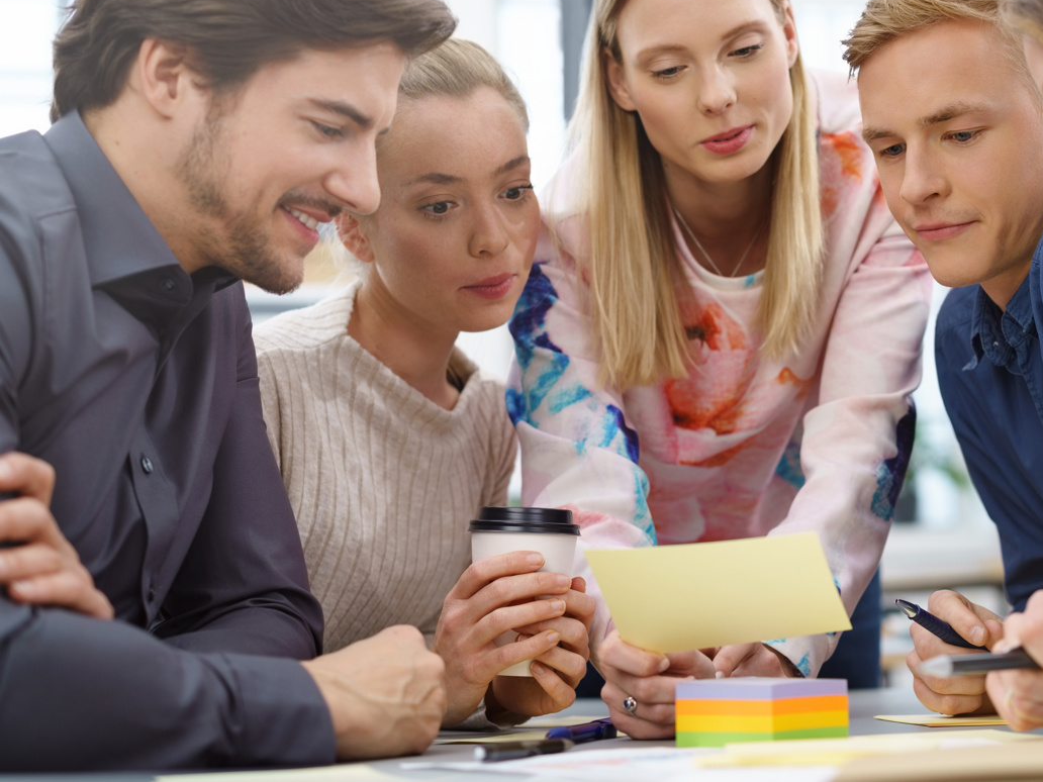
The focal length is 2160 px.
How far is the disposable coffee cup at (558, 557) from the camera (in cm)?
155.5
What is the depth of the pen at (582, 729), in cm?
142.1
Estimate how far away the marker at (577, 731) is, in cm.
142.1
